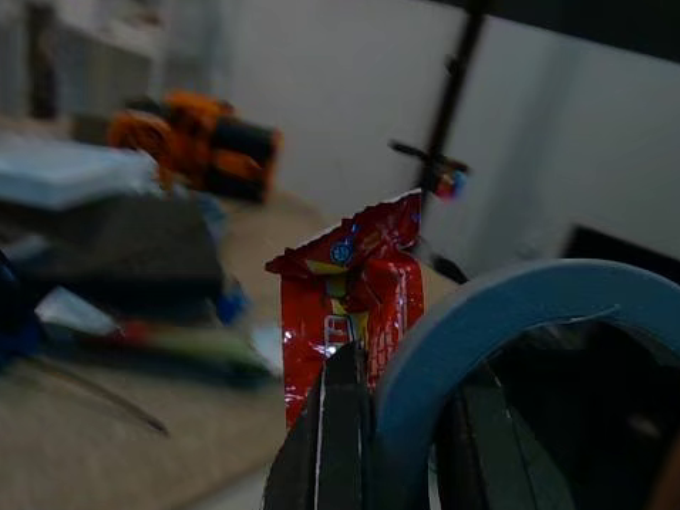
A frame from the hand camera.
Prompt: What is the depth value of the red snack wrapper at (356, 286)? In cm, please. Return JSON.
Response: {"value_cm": 12.6}

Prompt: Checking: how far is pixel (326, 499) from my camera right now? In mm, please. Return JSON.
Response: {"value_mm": 67}

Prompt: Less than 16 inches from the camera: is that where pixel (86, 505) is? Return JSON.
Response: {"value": true}

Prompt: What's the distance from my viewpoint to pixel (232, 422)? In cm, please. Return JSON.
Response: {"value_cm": 31.4}

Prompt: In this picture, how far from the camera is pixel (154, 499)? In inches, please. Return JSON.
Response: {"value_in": 10.2}

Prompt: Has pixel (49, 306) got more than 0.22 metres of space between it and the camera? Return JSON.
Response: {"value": true}

